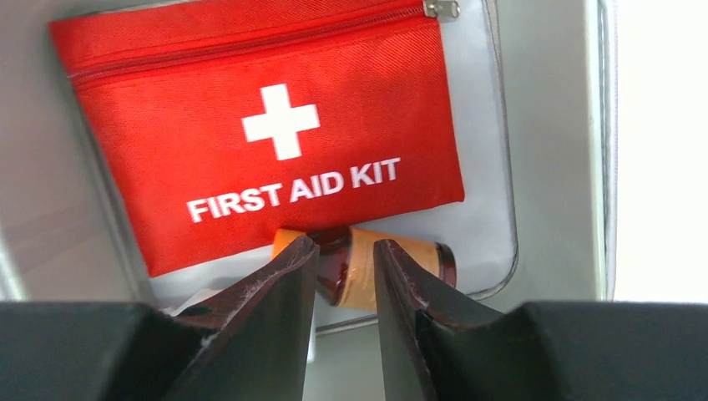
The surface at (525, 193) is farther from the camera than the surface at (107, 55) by 4.7 cm.
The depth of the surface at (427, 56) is 18.7 cm.
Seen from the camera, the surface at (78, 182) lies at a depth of 17.4 cm.
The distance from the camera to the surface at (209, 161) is 18.1 cm.
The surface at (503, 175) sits 22.9 cm from the camera.
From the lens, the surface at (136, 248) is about 20.4 cm away.
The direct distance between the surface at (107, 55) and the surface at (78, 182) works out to 6.3 cm.
